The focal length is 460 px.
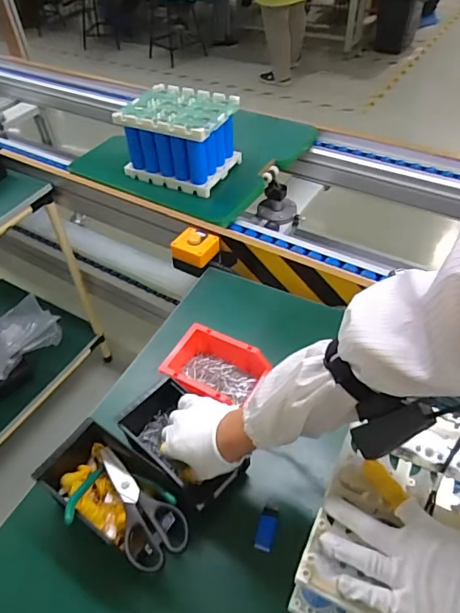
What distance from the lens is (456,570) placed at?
391 mm

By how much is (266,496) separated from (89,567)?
0.251 meters

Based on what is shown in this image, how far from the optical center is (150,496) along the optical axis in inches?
23.41

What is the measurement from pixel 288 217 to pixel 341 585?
97.6 centimetres

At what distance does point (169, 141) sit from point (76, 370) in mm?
1081

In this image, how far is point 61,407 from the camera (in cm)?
182.6

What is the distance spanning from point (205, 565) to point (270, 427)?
0.729ft

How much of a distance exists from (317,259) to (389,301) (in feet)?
1.881

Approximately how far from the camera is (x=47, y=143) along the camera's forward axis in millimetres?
2462

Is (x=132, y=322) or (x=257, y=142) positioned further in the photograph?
(x=132, y=322)

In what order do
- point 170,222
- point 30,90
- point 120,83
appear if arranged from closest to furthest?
point 170,222
point 120,83
point 30,90

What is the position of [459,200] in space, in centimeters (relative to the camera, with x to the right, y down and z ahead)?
(60.6, -28.2, 123.5)

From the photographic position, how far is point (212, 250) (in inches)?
39.15

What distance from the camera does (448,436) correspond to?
20.76 inches

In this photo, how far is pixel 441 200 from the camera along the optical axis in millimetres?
1253

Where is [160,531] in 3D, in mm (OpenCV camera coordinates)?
(-86, 274, 558)

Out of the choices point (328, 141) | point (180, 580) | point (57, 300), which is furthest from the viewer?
point (57, 300)

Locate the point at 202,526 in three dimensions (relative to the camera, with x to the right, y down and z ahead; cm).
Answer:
(-3.7, 28.9, 60.5)

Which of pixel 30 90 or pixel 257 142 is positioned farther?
pixel 30 90

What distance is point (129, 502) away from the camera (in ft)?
1.944

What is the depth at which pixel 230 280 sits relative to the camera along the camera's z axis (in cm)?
95.7

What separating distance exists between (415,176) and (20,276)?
216.1 centimetres
